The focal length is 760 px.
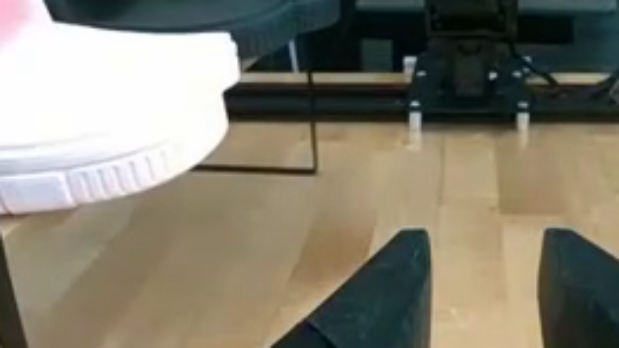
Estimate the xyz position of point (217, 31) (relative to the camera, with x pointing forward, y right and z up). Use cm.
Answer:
(41.5, -4.7, 7.7)

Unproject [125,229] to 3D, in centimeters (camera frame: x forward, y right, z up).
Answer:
(59.9, -13.4, -4.0)

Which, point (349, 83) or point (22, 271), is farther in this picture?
point (349, 83)

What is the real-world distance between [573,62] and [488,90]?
0.22 meters

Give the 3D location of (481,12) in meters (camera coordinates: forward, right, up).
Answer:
(0.706, 0.164, 0.154)

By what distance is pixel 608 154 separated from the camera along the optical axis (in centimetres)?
65.8

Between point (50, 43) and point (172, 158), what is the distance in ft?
0.51

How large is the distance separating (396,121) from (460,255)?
0.28 m

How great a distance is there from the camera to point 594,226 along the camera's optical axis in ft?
1.76

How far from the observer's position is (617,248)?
506 mm

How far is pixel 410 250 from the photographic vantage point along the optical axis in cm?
9.6

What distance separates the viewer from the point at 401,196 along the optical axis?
0.61 meters

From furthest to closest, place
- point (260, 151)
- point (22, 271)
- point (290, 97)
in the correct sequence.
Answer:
1. point (290, 97)
2. point (260, 151)
3. point (22, 271)

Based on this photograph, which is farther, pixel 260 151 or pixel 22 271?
pixel 260 151

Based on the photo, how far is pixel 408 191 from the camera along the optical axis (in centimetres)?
61.9

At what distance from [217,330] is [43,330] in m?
0.10

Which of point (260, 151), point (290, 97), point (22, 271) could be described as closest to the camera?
point (22, 271)

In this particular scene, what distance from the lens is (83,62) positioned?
0.35 m

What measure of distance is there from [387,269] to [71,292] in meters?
0.47

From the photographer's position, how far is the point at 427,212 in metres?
0.58

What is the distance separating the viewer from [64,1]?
446 millimetres

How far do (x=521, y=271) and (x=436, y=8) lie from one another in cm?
31.5
